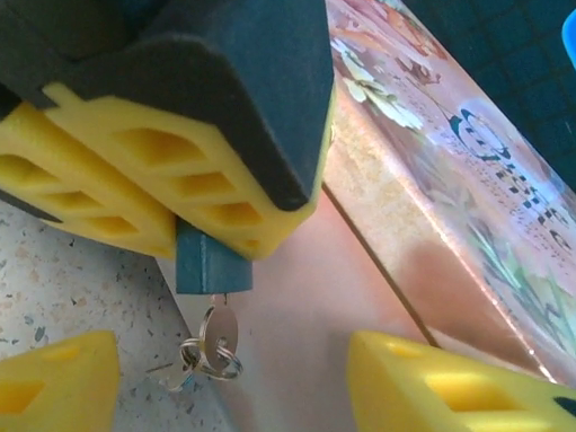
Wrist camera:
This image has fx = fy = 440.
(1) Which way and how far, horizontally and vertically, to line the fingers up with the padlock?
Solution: Left 0.4 centimeters, up 2.2 centimeters
